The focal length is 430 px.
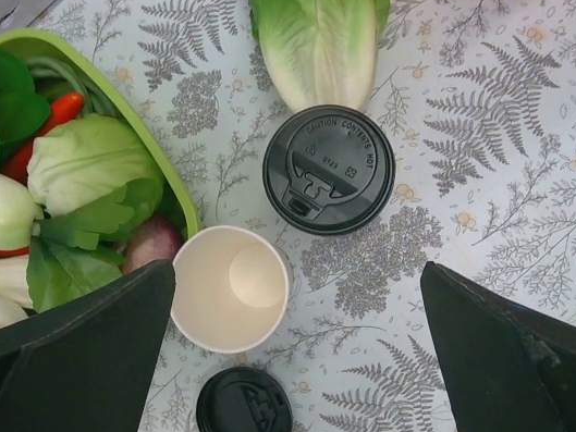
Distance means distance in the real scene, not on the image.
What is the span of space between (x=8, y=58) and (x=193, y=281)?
253 millimetres

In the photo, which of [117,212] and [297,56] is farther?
[297,56]

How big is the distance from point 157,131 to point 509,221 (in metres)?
0.34

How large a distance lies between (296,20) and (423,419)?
0.35 metres

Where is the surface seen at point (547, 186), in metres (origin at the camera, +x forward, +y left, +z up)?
(0.367, -0.229, 0.026)

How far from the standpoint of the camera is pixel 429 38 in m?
0.39

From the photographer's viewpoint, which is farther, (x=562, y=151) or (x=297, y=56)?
(x=562, y=151)

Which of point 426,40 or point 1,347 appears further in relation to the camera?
point 426,40

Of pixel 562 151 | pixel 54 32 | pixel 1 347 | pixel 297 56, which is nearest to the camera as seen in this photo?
pixel 1 347

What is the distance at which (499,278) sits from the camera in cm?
37.0

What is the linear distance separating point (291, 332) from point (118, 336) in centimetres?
30.4

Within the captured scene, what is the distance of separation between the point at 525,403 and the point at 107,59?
0.47 meters

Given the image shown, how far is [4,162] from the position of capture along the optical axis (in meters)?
0.36

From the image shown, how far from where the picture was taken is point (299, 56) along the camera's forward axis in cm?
32.8

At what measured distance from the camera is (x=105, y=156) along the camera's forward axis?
1.042ft

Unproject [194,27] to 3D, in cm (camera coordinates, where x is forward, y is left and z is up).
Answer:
(42.7, 9.3, 18.7)

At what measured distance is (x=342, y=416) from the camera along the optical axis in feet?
1.27

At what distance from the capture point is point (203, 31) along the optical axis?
1.397 ft

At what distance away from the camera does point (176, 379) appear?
41.3cm

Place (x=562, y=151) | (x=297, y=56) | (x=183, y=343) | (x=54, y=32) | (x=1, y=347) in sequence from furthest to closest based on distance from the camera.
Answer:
(x=54, y=32) > (x=183, y=343) > (x=562, y=151) > (x=297, y=56) > (x=1, y=347)

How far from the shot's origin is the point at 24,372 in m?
0.07

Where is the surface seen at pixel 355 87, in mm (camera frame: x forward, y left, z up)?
(329, -52, 99)

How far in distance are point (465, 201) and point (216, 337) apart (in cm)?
24.4
